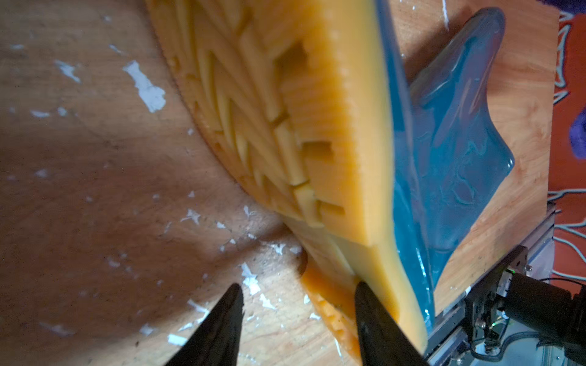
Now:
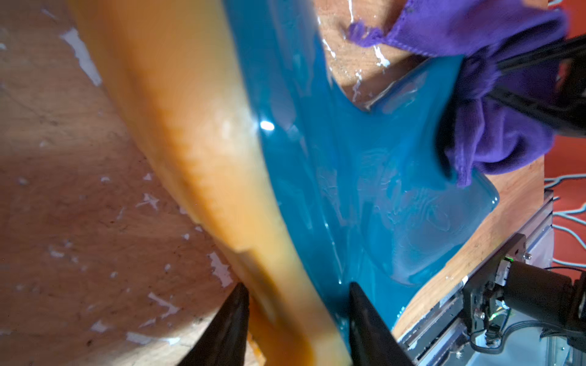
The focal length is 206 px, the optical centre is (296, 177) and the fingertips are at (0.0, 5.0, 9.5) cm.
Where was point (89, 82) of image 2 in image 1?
[146, 109]
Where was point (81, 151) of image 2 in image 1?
[137, 172]
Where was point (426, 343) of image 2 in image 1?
[429, 350]
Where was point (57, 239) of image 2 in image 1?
[115, 250]
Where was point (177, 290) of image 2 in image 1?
[212, 297]
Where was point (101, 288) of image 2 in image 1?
[149, 294]
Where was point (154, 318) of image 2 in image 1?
[192, 323]
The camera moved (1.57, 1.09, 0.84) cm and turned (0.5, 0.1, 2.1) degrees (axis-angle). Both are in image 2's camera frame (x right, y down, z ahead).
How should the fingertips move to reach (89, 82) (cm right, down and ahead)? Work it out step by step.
Match in image 1: (146, 109)
Lens distortion: small
With the camera's turn undone = (146, 109) rotated by (-0.5, -0.1, -2.1) degrees = (144, 116)
Disparity in x = 144 - 89 = 55 px
Pixels from centre = 144 - 296 = -152 px
Depth = (focal length × move right - pixels from centre × move ahead) / disparity = (206 × 1.57 - (-152) × 0.84) / 55 = (323.42 - (-127.68)) / 55 = 451.1 / 55 = 8.2 cm
Right of the camera ≈ -8.3 cm
Down from the camera ≈ -3.5 cm
Offset = (right, down, depth) - fingertips = (-8.3, -3.5, 8.2) - (0.0, 5.0, 9.5) = (-8.3, -8.5, -1.3) cm
Would closing now pinch that exact spot? no
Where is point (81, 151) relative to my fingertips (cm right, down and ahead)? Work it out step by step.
Match in image 1: (137, 172)
Lens distortion: small
With the camera's turn undone = (137, 172) rotated by (-0.5, -0.1, -2.1) degrees = (136, 180)
Disparity in x = 136 - 81 = 55 px
Pixels from centre = 136 - 296 = -160 px
Depth = (focal length × move right - pixels from centre × move ahead) / disparity = (206 × 1.57 - (-160) × 0.84) / 55 = (323.42 - (-134.4)) / 55 = 457.82 / 55 = 8.3 cm
Right of the camera = (x - centre x) × depth / focal length = (81 - 296) × 8.3 / 206 = -8.7 cm
Down from the camera = (y - centre y) × depth / focal length = (151 - 177) × 8.3 / 206 = -1.0 cm
Offset = (right, down, depth) - fingertips = (-8.7, -1.0, 8.3) - (0.0, 5.0, 9.5) = (-8.7, -6.0, -1.2) cm
Would closing now pinch that exact spot? no
